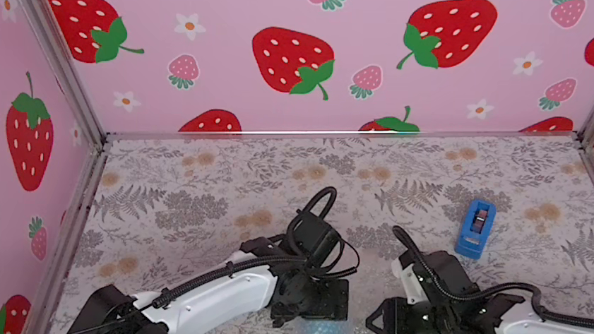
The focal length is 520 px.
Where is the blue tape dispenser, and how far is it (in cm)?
(477, 228), 102.8 cm
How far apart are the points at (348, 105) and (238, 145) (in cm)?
27.8
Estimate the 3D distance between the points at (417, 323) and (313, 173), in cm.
48.2
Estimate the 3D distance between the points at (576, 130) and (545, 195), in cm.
26.1
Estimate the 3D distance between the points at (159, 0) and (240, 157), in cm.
37.7
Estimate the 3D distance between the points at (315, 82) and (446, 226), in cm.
42.8
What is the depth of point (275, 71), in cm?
114.6
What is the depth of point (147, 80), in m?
1.14
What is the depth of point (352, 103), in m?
1.20
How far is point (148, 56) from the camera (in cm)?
110.6
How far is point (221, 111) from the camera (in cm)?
124.4
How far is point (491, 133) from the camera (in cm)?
126.7
